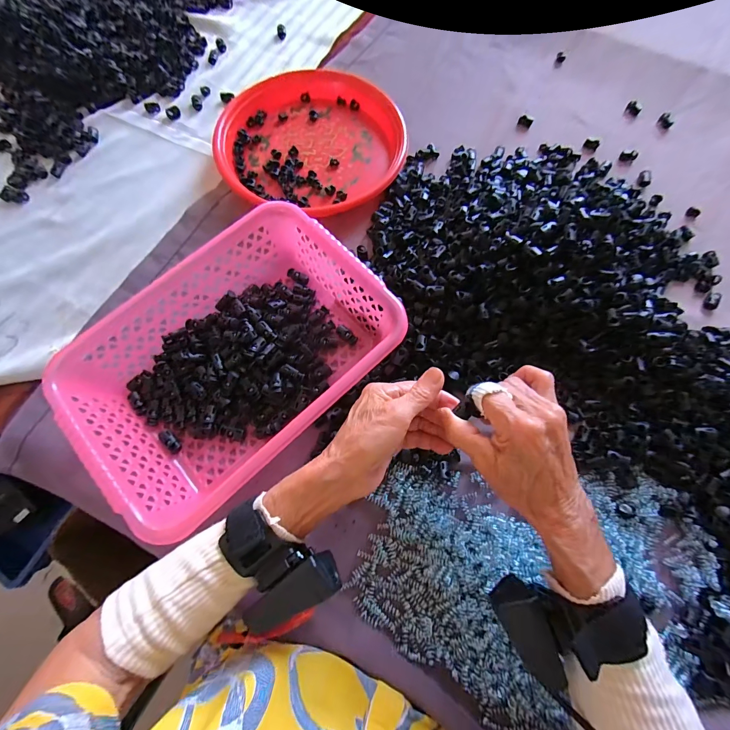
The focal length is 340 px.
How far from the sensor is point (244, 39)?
0.562m

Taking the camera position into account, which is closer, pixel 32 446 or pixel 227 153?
pixel 32 446

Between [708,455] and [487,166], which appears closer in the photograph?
[708,455]

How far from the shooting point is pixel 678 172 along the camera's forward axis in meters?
0.464

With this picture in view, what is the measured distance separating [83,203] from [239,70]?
0.321 m

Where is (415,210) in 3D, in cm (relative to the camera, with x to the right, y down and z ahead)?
(6.4, -19.9, 43.6)

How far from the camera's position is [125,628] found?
22.0 cm

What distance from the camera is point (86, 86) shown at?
1.682 ft

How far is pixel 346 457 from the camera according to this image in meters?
0.248

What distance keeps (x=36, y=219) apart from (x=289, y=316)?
401mm

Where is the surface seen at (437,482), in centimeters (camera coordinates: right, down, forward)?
(7.6, 12.3, 35.4)

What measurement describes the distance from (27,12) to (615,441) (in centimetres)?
100.8

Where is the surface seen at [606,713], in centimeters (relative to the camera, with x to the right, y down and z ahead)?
(16.2, 23.4, 22.8)

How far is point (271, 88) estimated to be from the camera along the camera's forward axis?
1.677 ft

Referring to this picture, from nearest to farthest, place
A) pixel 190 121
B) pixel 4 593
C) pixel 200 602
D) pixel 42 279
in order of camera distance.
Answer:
1. pixel 200 602
2. pixel 42 279
3. pixel 190 121
4. pixel 4 593

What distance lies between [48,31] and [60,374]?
57.6 centimetres

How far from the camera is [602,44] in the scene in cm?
53.5

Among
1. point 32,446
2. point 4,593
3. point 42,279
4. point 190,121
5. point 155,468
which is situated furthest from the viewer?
point 4,593

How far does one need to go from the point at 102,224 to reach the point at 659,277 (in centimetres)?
71.5

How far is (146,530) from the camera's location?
0.901 feet

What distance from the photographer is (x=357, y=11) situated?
1.887 ft

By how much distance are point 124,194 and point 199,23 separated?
349mm

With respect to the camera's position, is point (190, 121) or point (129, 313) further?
point (190, 121)
